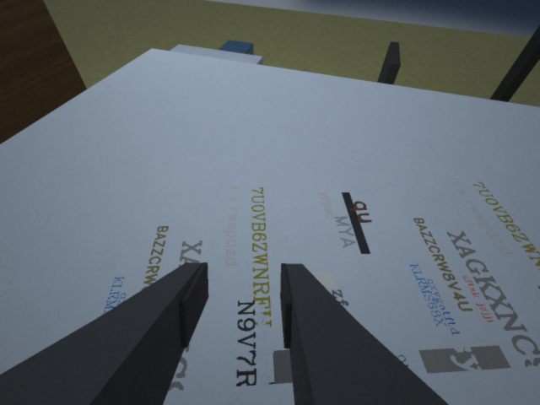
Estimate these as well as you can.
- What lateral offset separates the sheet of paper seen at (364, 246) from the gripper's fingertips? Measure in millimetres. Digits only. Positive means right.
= 79
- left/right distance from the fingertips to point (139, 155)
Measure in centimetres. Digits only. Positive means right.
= -11.0
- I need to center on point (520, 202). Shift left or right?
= right
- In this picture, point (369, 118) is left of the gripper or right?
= right
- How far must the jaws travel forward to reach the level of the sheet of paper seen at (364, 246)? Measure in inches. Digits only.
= 2.9
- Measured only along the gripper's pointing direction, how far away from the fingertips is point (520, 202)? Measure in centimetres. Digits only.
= 11.3
